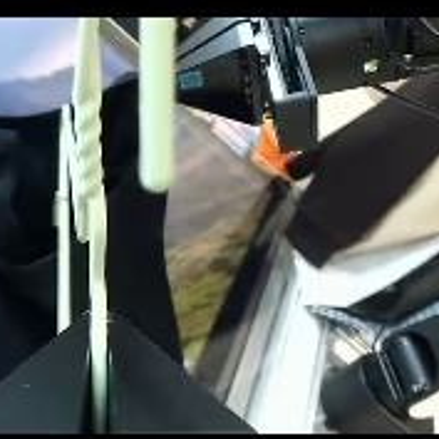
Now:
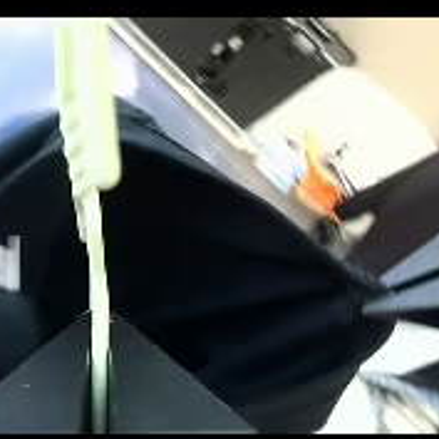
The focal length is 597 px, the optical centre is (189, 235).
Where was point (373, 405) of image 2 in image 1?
[329, 332]
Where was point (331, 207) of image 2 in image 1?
[283, 166]
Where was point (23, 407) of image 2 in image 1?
on the gripper
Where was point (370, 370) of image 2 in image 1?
[326, 304]
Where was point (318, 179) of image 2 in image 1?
[271, 144]
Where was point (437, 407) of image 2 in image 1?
[384, 332]
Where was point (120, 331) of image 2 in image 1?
on the gripper
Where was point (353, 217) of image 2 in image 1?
[304, 176]
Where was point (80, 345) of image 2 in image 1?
on the gripper
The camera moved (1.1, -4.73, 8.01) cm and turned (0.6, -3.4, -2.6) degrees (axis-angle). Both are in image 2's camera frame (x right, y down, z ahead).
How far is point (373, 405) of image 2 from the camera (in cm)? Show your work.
Match in image 1: (329, 332)
Lens distortion: small
Without the rotation = (329, 332) rotated by (-0.6, 3.4, 2.6) degrees = (362, 347)
Disparity in y = 347 - 405 = -58 px
Pixels from centre = 347 - 235 = 112 px
Depth = (focal length × move down - pixels from centre × move ahead) / disparity = (597 × (-4.73) - 112 × 8.01) / (-58) = (-2823.81 - 897.12) / (-58) = -3720.93 / (-58) = 64.2 cm
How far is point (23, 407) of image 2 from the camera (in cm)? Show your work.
Match in image 1: it moves with the camera, so can't triangulate
Depth by eye ≈ 10.5 cm
